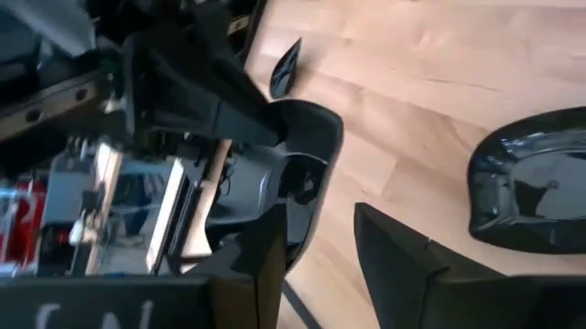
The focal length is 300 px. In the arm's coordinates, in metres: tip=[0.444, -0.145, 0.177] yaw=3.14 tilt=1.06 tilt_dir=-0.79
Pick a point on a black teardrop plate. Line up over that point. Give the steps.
Black teardrop plate: at (527, 161)
Going straight down, the gripper lands at: (488, 238)
Gap right in the picture ≈ 0.032 m
Gap up in the picture ≈ 0.046 m
Picture right, in the arm's axes = (cos(yaw), sin(yaw)) = (cos(3.14), sin(3.14)) = (-1.000, 0.002)
Picture up, in the arm's axes = (-sin(yaw), cos(yaw)) = (-0.002, -1.000)
Move = gap right × picture right + gap up × picture up = 0.032 × (-1.000, 0.002) + 0.046 × (-0.002, -1.000) = (-0.032, -0.046) m
Goal = tip + move = (0.444, -0.145) + (-0.032, -0.046) = (0.412, -0.191) m
Length of the move = √((-0.032)² + (-0.046)²) = 0.056 m
Lined up before the move (within 0.02 m)? 0.056 ≥ 0.02, so no
